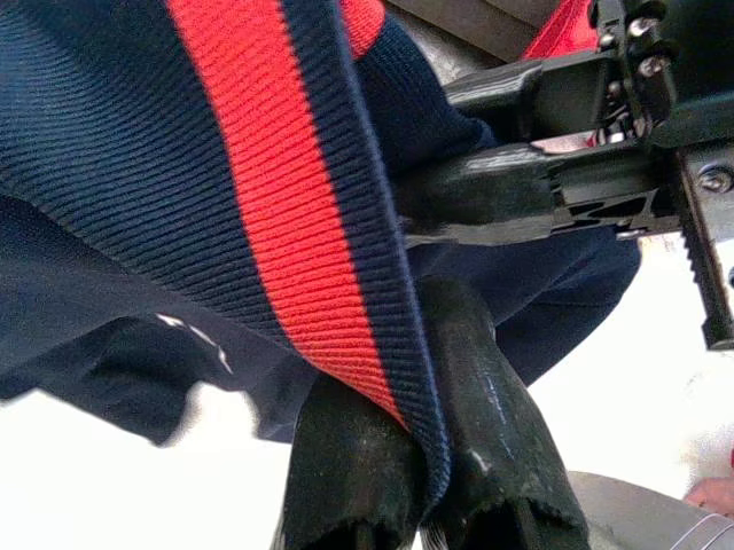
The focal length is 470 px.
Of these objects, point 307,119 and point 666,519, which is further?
point 666,519

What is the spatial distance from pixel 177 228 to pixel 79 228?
0.02 metres

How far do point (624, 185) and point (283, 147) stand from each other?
72 millimetres

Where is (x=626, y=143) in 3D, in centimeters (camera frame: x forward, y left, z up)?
(9.3, -5.1, 2.7)

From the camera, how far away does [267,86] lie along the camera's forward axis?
0.06m

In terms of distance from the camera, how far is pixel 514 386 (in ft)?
0.20

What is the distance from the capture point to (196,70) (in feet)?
0.20

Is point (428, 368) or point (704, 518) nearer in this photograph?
point (428, 368)

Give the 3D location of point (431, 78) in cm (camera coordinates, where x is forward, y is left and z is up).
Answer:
(8.4, -1.1, 3.6)

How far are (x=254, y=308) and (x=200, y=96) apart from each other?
1.16 inches

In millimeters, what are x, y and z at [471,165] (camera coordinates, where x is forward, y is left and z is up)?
(96, -21, 23)

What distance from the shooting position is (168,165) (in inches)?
2.55

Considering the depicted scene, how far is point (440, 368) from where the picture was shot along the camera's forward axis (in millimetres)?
61

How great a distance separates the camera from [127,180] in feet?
0.22

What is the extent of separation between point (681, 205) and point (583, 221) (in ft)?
0.06

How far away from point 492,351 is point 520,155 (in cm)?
4.8

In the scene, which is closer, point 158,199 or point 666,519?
point 158,199

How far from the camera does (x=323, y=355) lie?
0.06 m

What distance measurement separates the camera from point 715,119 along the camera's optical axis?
82 millimetres

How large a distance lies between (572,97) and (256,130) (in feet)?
0.26

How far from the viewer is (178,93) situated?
0.207ft
